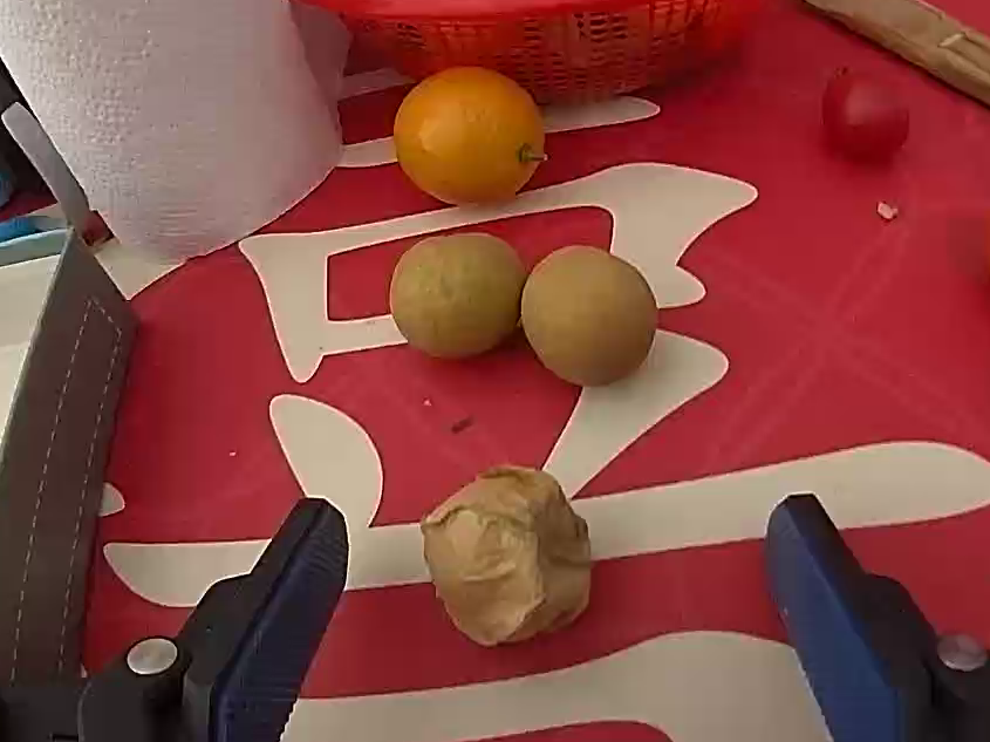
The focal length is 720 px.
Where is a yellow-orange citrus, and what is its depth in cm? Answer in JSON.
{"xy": [470, 135], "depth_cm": 15.6}
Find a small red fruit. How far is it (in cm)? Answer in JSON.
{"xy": [866, 114], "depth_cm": 16.5}
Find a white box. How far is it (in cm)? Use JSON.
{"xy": [34, 416], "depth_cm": 12.1}
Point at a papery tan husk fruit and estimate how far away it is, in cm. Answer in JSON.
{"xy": [509, 571], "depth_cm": 10.0}
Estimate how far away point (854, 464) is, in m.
0.127
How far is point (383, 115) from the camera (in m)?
0.206
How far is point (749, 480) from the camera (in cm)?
12.9
